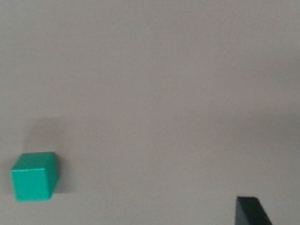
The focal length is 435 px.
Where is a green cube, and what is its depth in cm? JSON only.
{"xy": [34, 175], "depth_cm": 58.6}
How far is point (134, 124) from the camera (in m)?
0.615
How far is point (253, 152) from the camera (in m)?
0.615
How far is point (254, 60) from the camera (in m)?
0.585
